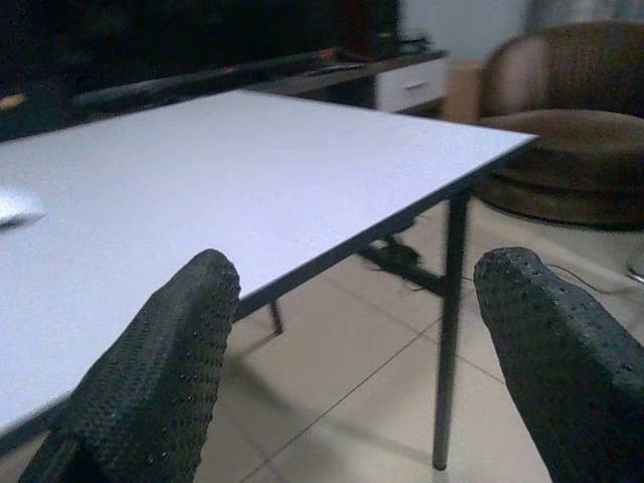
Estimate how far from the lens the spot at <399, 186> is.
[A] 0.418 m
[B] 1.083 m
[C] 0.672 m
A
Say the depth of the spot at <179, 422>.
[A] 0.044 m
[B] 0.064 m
B
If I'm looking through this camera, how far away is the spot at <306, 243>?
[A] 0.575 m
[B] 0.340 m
B
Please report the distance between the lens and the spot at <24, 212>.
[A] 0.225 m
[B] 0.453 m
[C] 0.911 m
B
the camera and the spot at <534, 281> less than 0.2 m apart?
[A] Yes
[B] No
A
